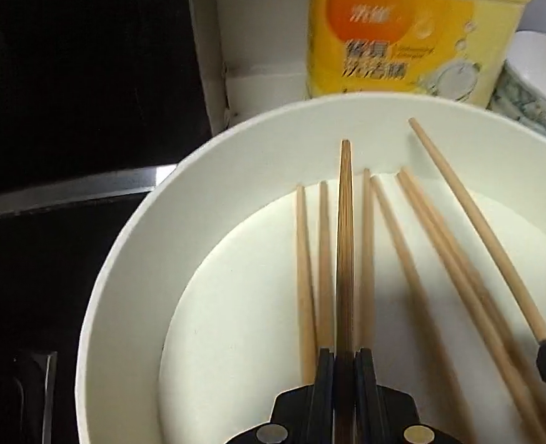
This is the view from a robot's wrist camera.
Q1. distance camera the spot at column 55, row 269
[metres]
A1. The depth is 0.248 m.

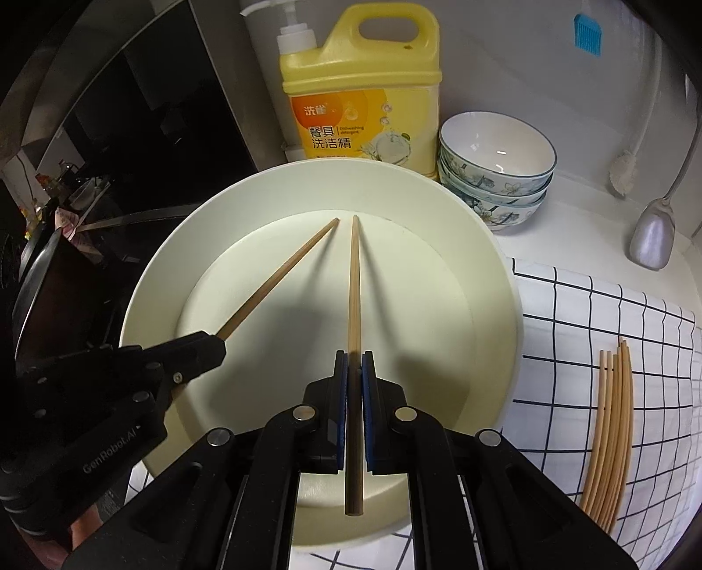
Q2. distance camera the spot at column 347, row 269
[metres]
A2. The depth is 0.224 m.

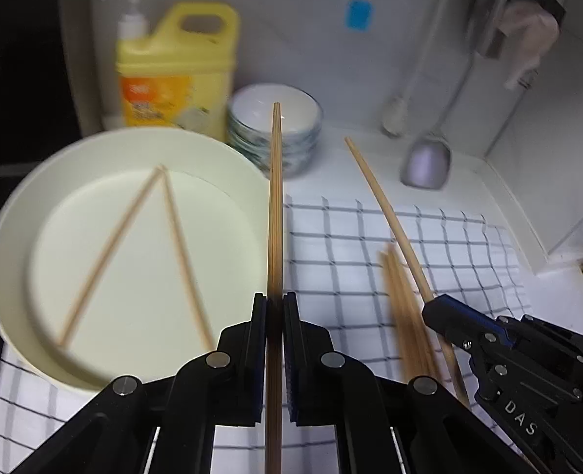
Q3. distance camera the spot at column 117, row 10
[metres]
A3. The depth is 0.256 m.

